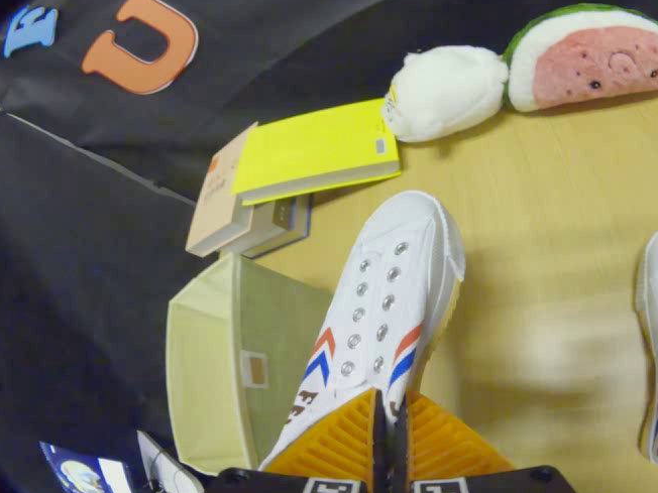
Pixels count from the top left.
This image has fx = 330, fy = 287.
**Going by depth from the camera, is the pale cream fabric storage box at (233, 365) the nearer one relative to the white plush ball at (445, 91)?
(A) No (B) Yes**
B

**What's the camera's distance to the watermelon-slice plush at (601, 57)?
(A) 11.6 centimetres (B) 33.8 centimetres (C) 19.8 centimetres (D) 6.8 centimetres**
C

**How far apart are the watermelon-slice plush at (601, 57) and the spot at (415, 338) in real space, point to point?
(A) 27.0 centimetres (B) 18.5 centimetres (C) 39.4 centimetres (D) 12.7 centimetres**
C

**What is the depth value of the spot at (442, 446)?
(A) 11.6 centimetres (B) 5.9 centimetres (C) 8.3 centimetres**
C

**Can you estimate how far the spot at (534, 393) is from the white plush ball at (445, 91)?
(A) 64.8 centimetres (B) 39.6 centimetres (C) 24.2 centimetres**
B

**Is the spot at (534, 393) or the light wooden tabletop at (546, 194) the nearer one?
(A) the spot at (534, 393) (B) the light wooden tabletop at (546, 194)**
A

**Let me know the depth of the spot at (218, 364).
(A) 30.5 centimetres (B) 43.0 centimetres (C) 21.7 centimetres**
B

